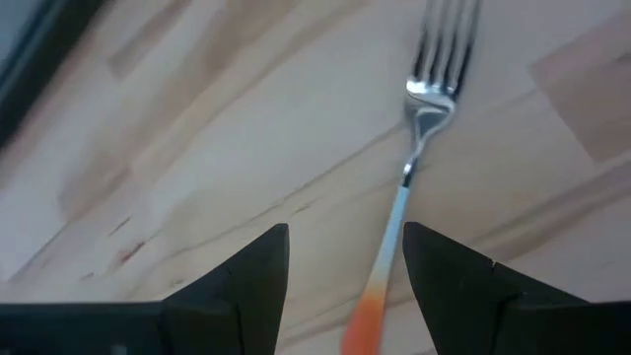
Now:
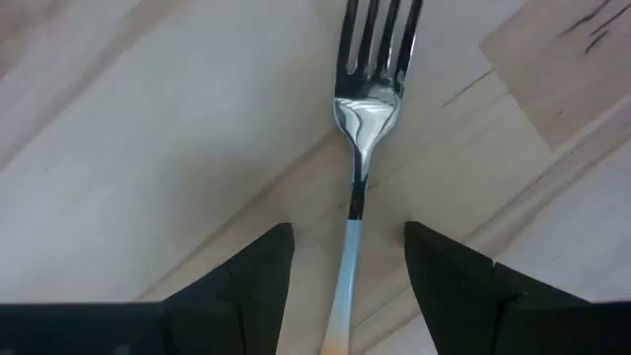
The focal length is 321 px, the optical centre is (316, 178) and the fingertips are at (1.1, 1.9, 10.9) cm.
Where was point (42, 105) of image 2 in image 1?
[229, 95]
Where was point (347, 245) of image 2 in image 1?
[395, 207]
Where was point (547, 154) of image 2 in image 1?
[590, 166]
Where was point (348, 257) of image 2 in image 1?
[394, 217]
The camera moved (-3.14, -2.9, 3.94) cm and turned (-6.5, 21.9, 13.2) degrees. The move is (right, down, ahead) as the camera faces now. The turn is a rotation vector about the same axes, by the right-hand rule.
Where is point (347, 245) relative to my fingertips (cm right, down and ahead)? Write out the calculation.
Same point in image 1: (395, 207)
Lens distortion: small
With the camera's turn undone = (395, 207) rotated by (6.5, -21.9, -13.2) degrees = (272, 166)
Shift in y = 166 − 245 = -79 px
Pixels from centre = 166 − 178 = -12 px
Depth = (focal length × move down − pixels from centre × move ahead) / shift = (321 × (-2.9) − (-12) × 3.94) / (-79) = (-930.9 − (-47.28)) / (-79) = -883.62 / (-79) = 11.2 cm
Right of the camera = (x − centre x) × depth / focal length = (347 − 316) × 11.2 / 321 = 1.1 cm
Down from the camera = (y − centre y) × depth / focal length = (245 − 178) × 11.2 / 321 = 2.3 cm
From the fingertips = (right, down, depth) − fingertips = (1.1, 2.3, 11.2) − (1.1, 1.9, 10.9) = (0.0, 0.4, 0.3) cm
Between the fingers? yes
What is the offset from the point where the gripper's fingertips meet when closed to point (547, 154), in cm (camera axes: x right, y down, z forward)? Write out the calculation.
Same point in image 1: (590, 166)
Lens distortion: small
With the camera's turn undone = (590, 166) rotated by (6.5, -21.9, -13.2) degrees = (416, 96)
Shift in x = 416 − 547 = -131 px
Pixels from centre = 416 − 316 = 100 px
Depth = (focal length × move right − pixels from centre × move ahead) / shift = (321 × (-3.14) − 100 × 3.94) / (-131) = (-1007.94 − 394) / (-131) = -1401.94 / (-131) = 10.7 cm
Right of the camera = (x − centre x) × depth / focal length = (547 − 316) × 10.7 / 321 = 7.7 cm
Down from the camera = (y − centre y) × depth / focal length = (154 − 178) × 10.7 / 321 = -0.8 cm
From the fingertips = (right, down, depth) − fingertips = (7.7, -0.8, 10.7) − (1.1, 1.9, 10.9) = (6.6, -2.7, -0.2) cm
Between the fingers? no
